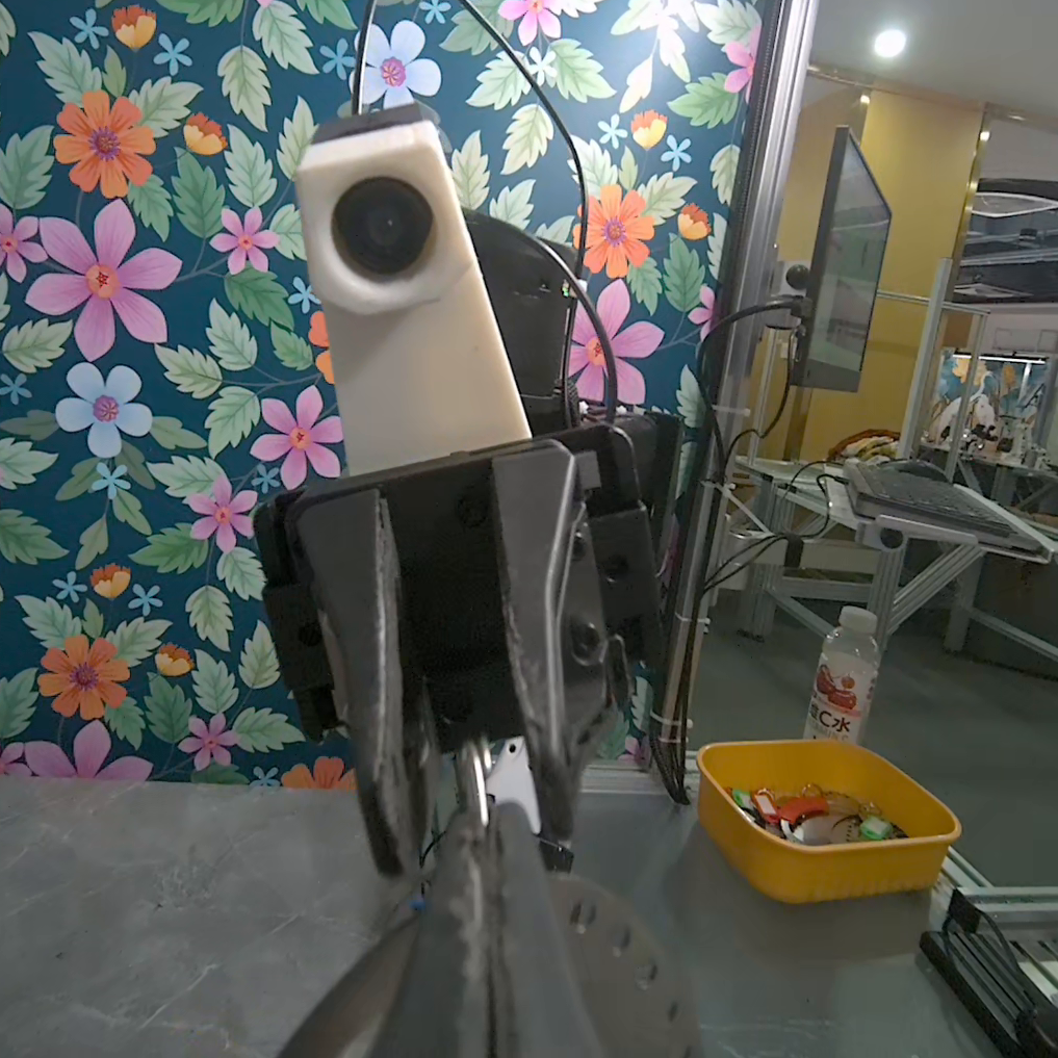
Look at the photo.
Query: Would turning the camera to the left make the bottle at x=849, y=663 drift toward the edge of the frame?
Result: Yes.
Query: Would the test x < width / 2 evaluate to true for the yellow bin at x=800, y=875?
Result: No.
